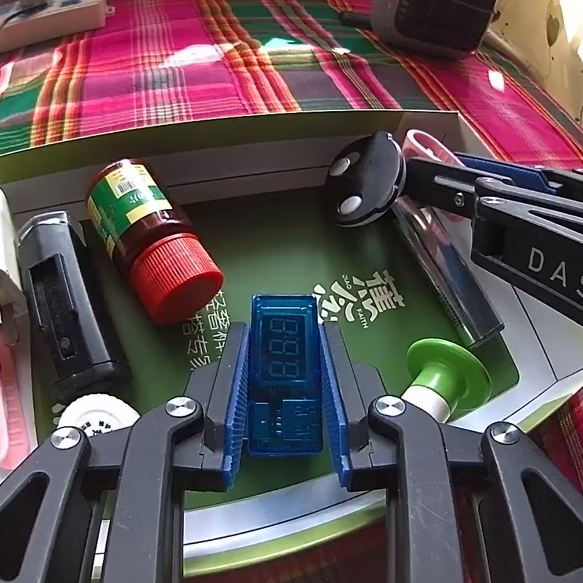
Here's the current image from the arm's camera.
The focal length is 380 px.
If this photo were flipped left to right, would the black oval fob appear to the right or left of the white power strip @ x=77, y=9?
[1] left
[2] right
1
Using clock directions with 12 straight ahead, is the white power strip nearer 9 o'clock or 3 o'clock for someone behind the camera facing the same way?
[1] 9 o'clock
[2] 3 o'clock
1
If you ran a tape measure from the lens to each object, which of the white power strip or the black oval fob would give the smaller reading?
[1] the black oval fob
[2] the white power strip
1
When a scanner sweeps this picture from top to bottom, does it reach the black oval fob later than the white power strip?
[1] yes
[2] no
1
